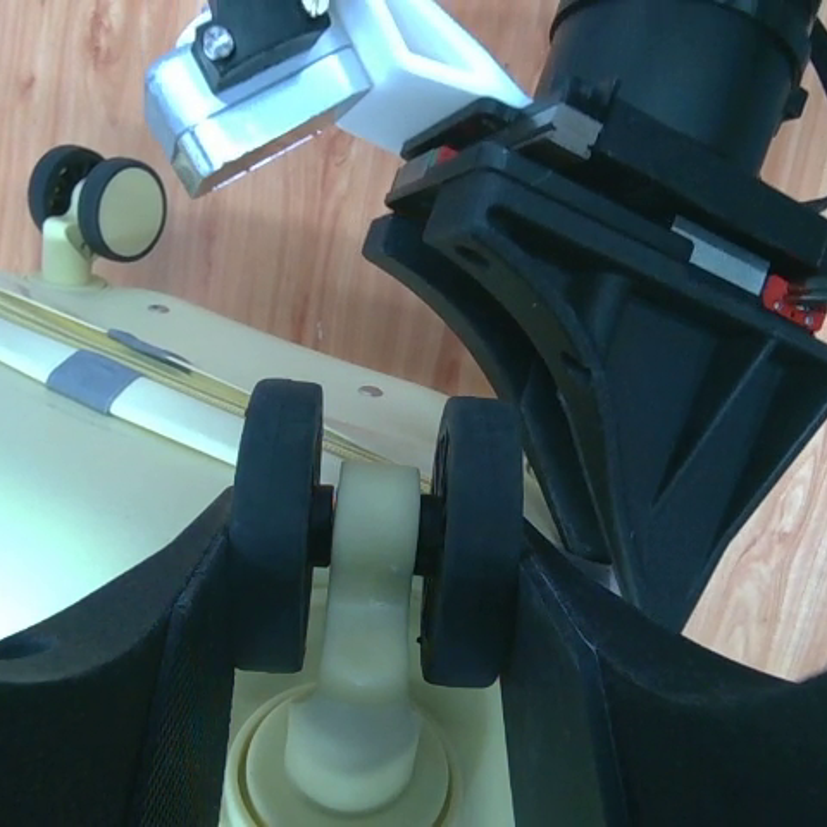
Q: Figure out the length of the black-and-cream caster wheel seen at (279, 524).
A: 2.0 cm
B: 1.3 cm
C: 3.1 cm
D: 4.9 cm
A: D
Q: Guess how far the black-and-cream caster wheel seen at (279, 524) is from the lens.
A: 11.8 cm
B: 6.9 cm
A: A
